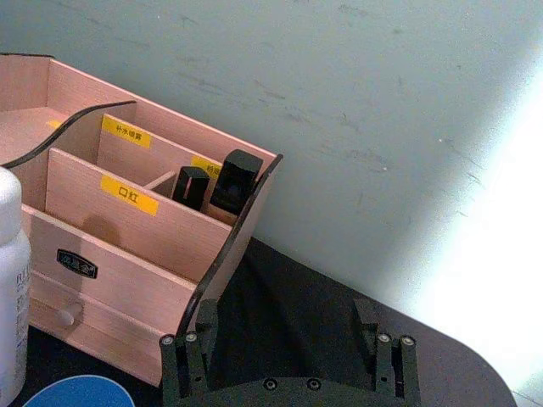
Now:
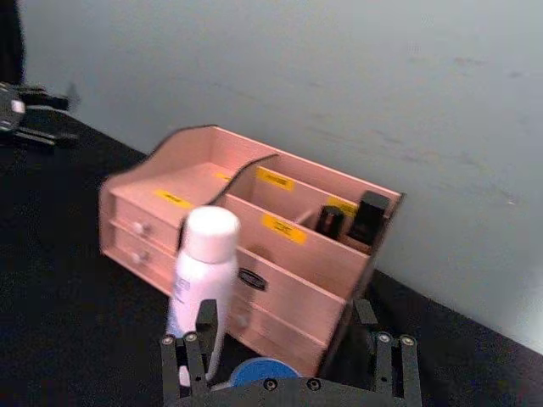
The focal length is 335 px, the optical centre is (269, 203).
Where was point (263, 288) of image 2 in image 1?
[93, 275]
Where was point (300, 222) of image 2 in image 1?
[154, 187]
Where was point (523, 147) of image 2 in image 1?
[398, 111]
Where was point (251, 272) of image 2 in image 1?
[75, 254]
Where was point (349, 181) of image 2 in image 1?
[221, 138]
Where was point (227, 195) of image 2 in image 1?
[53, 150]
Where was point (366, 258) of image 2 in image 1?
[230, 230]
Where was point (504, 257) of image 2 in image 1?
[376, 223]
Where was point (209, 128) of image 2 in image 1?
[40, 59]
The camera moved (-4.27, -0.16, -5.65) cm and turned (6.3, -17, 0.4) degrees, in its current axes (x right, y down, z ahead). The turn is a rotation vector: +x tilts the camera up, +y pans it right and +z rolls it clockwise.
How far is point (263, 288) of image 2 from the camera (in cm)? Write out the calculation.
Same point in image 1: (93, 275)
Lens distortion: small
Without the rotation = (93, 275) rotated by (-6.3, 17, -0.4) degrees = (203, 306)
Disparity in x = 203 - 263 = -60 px
Pixels from centre = 203 - 269 = -66 px
Depth = (focal length * move right - pixels from centre * move ahead) / disparity = (335 * (-4.27) - (-66) * (-5.65)) / (-60) = (-1430.45 - 372.9) / (-60) = -1803.35 / (-60) = 30.1 cm
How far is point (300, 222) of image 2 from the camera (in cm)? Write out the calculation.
Same point in image 1: (154, 187)
Lens distortion: small
Without the rotation = (154, 187) rotated by (-6.3, 17, -0.4) degrees = (258, 224)
Disparity in x = 258 - 300 = -42 px
Pixels from centre = 258 - 269 = -11 px
Depth = (focal length * move right - pixels from centre * move ahead) / disparity = (335 * (-4.27) - (-11) * (-5.65)) / (-42) = (-1430.45 - 62.15) / (-42) = -1492.6 / (-42) = 35.5 cm
